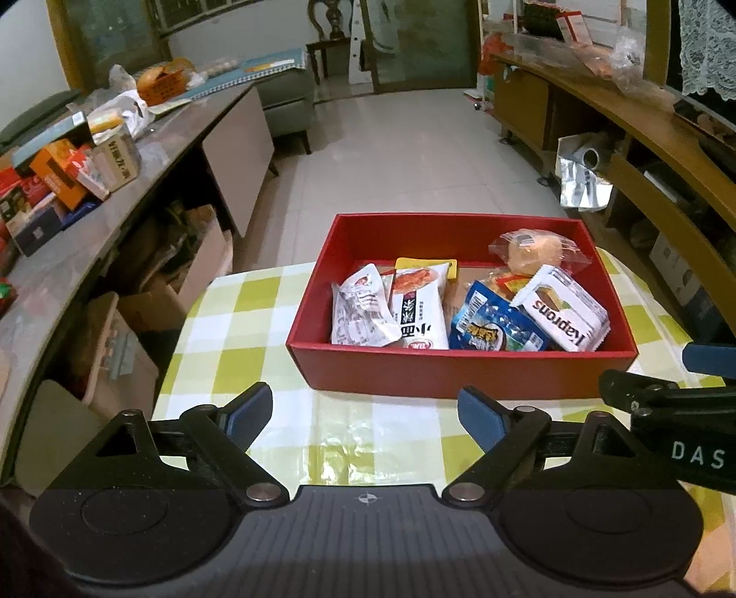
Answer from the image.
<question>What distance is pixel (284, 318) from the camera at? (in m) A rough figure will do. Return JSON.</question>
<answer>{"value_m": 0.38}</answer>
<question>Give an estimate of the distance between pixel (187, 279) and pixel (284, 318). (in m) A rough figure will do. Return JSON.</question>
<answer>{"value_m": 0.30}</answer>
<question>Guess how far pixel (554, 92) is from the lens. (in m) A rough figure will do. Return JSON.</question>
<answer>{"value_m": 0.74}</answer>
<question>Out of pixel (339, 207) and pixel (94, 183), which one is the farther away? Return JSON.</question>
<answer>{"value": "pixel (339, 207)"}</answer>
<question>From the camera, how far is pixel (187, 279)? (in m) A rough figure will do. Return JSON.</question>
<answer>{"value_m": 0.56}</answer>
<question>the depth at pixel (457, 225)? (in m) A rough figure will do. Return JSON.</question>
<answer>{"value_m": 0.36}</answer>
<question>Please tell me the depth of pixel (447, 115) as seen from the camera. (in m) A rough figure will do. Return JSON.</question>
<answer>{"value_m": 1.54}</answer>
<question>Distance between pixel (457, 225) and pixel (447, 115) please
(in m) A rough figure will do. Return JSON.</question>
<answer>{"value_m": 1.52}</answer>
